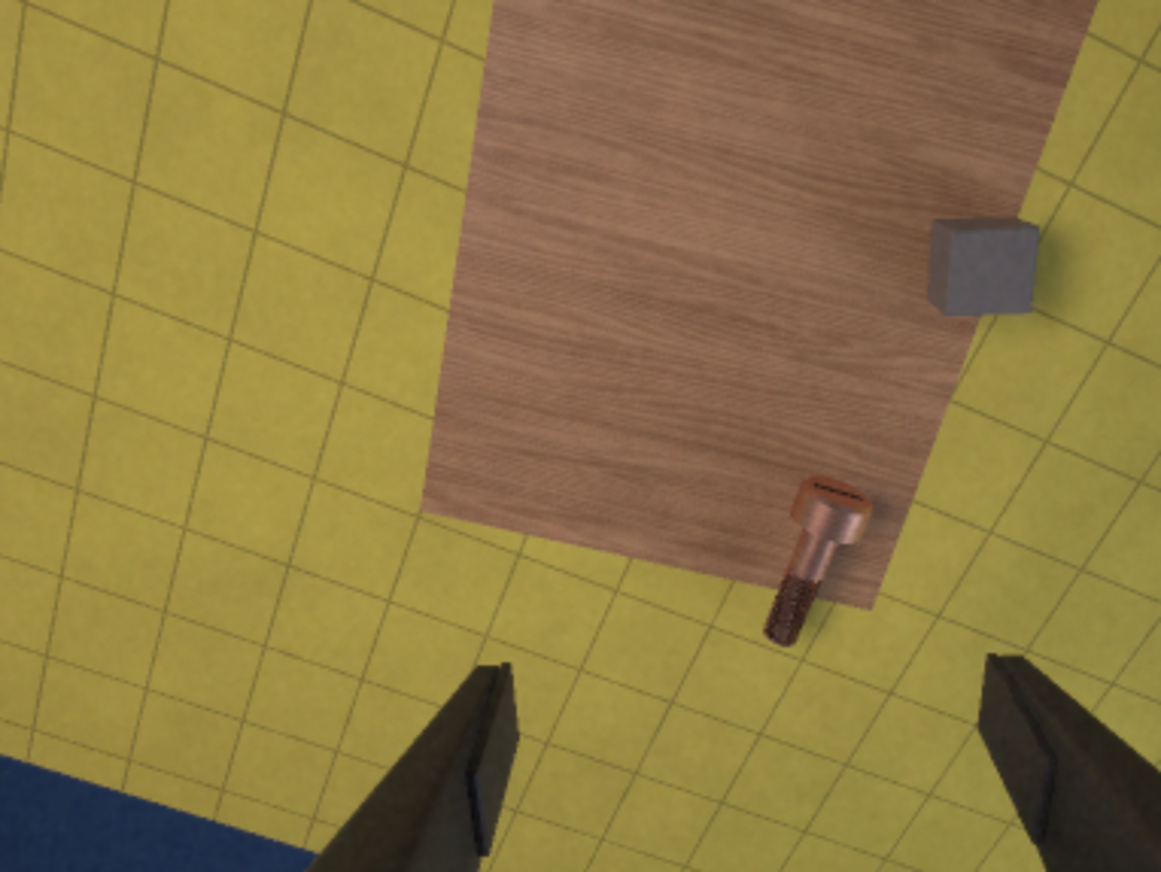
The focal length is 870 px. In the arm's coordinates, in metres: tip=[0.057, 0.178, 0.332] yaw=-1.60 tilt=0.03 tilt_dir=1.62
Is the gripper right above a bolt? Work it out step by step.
Bolt: pixel (825, 527)
Where the gripper would land: (721, 319)
Offset right in the image ~ 0.049 m
Offset up in the image ~ -0.095 m
Image right, in the arm's axes = (cos(yaw), sin(yaw)) = (cos(-1.60), sin(-1.60)) = (-0.029, -1.000)
Image up, in the arm's axes = (-sin(yaw), cos(yaw)) = (1.000, -0.029)
Move = offset right * image right + offset up * image up = 0.049 * (-0.029, -1.000) + (-0.095) * (1.000, -0.029) = (-0.096, -0.046) m
Target = tip + move = (0.057, 0.178) + (-0.096, -0.046) = (-0.039, 0.132) m
Distance to move = sqrt((-0.096)**2 + (-0.046)**2) = 0.106 m
Lined up (within 0.02 m)? 0.106 >= 0.02, so no
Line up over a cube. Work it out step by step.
Cube: pixel (983, 265)
Where the gripper would land: (721, 319)
Offset right in the image ~ 0.112 m
Offset up in the image ~ 0.031 m
Image right, in the arm's axes = (cos(yaw), sin(yaw)) = (cos(-1.60), sin(-1.60)) = (-0.029, -1.000)
Image up, in the arm's axes = (-sin(yaw), cos(yaw)) = (1.000, -0.029)
Move = offset right * image right + offset up * image up = 0.112 * (-0.029, -1.000) + 0.031 * (1.000, -0.029) = (0.028, -0.113) m
Target = tip + move = (0.057, 0.178) + (0.028, -0.113) = (0.085, 0.065) m
Distance to move = sqrt(0.028**2 + (-0.113)**2) = 0.116 m
Lined up before the move (within 0.02 m)? 0.116 >= 0.02, so no
